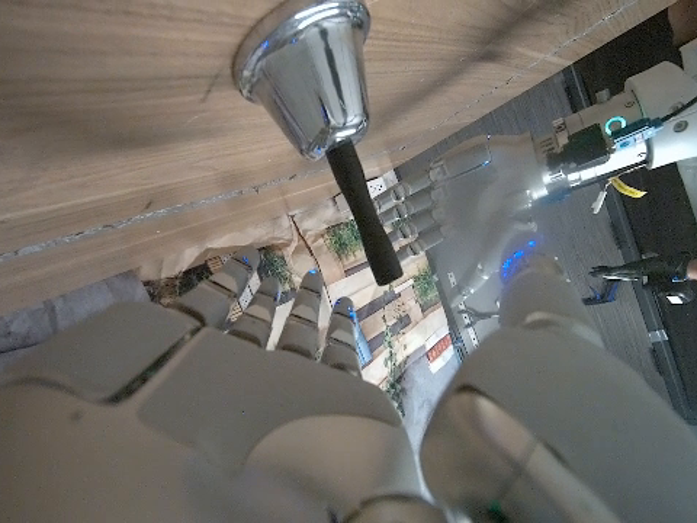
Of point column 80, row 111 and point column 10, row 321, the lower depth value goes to point column 80, row 111.
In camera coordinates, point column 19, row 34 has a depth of 9.1 cm.
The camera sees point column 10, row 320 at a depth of 39.1 cm.
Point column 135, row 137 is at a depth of 16.9 cm.
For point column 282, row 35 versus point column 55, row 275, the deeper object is point column 55, row 275.
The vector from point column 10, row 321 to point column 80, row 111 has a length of 44.4 cm.
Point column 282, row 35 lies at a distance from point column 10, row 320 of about 51.5 cm.
